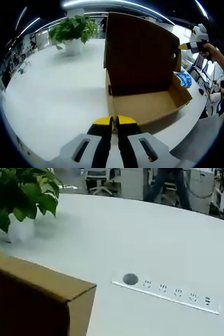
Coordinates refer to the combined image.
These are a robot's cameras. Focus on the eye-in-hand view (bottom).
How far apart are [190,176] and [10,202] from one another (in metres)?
2.70

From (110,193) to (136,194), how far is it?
0.62 metres

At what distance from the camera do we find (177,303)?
390mm

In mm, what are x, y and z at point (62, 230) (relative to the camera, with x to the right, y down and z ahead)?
(-192, -88, 674)

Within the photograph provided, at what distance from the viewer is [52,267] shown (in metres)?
0.49

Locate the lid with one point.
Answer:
(11, 295)

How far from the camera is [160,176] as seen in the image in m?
2.46

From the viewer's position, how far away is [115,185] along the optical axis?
3268mm

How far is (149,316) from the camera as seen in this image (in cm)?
36.2

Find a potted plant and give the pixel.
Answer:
[11, 194]

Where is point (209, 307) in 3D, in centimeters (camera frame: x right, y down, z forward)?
(24.6, 12.4, 37.7)

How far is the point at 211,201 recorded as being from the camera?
2434 millimetres

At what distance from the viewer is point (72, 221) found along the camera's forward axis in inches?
28.93

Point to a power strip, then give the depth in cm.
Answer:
(167, 294), 41.4 cm

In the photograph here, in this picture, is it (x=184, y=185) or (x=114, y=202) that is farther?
(x=184, y=185)

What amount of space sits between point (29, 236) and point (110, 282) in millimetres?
392

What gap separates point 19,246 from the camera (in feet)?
1.92

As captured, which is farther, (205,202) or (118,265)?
(205,202)

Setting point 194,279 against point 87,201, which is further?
point 87,201

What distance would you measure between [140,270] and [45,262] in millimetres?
279
